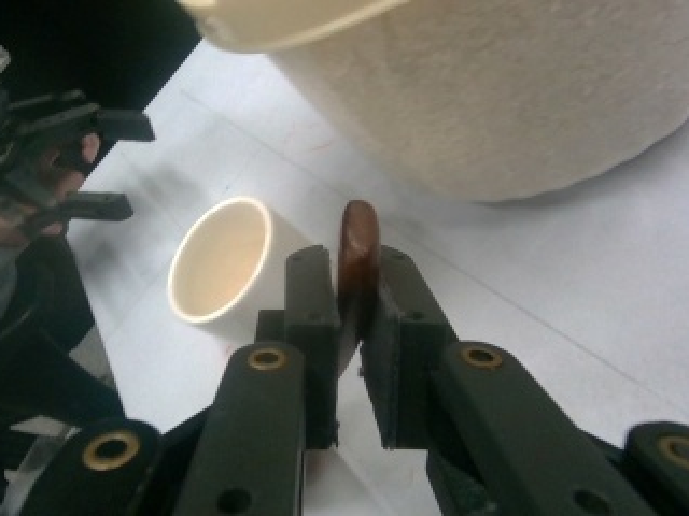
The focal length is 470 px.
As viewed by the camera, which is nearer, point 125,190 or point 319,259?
point 319,259

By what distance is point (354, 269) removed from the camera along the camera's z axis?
0.093m

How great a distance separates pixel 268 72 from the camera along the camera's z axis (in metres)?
0.400

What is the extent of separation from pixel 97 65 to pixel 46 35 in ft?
0.372

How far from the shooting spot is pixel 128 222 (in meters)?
0.418

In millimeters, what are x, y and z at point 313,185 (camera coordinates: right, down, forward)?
(-21, -47, 302)

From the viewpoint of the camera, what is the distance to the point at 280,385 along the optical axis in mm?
64

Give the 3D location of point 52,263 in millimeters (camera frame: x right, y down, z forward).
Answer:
(-290, 5, 439)

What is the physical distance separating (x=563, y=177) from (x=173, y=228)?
292 millimetres

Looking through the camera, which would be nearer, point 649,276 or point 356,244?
point 356,244

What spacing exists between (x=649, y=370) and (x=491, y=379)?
128mm

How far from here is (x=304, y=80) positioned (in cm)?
16.2

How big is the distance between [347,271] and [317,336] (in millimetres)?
19

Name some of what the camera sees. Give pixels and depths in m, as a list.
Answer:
- cup (225,263): 0.230 m

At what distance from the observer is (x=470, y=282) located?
0.696ft

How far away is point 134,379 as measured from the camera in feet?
1.024

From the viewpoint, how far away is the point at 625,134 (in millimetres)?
165

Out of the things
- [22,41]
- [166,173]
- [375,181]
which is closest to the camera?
[375,181]
